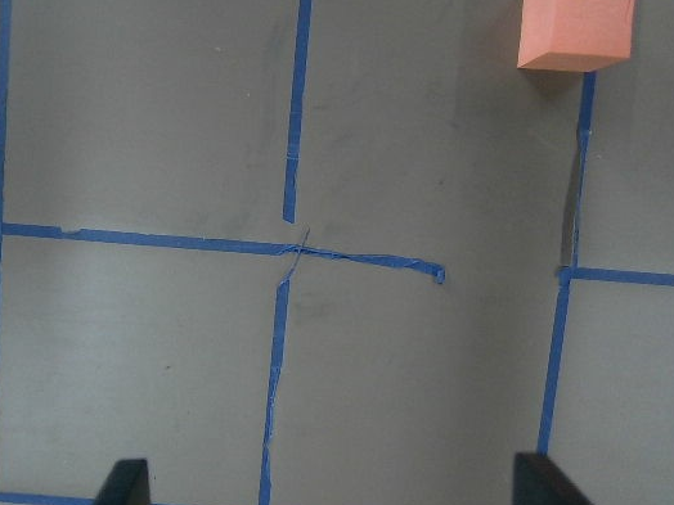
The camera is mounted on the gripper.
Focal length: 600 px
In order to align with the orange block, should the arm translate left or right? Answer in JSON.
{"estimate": "right"}
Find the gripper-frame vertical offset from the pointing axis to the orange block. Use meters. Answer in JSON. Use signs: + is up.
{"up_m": 0.192}
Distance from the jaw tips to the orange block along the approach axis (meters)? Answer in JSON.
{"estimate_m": 0.289}
